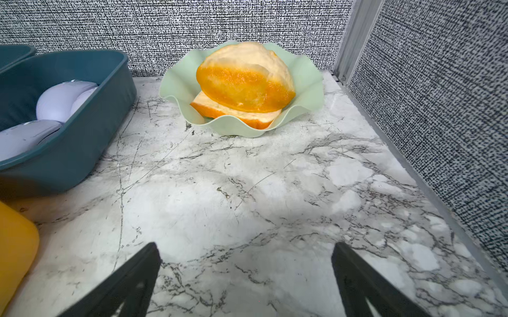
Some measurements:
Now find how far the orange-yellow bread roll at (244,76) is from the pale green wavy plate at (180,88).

9.8 centimeters.

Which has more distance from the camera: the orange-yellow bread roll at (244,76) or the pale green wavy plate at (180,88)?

The pale green wavy plate.

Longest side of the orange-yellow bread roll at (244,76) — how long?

13.4 centimeters.

